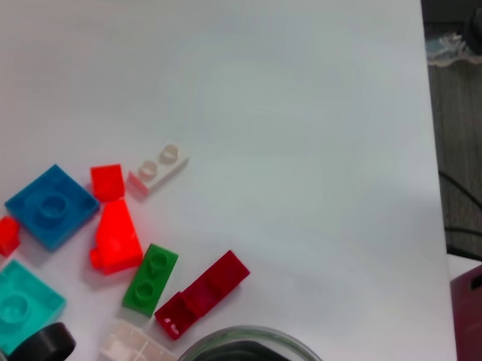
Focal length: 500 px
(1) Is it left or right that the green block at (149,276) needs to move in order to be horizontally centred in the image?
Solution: right
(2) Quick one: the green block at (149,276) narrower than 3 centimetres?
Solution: Yes
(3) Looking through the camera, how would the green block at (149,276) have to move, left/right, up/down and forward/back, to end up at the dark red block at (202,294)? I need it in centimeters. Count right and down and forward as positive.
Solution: [2.5, 0.9, 0.1]
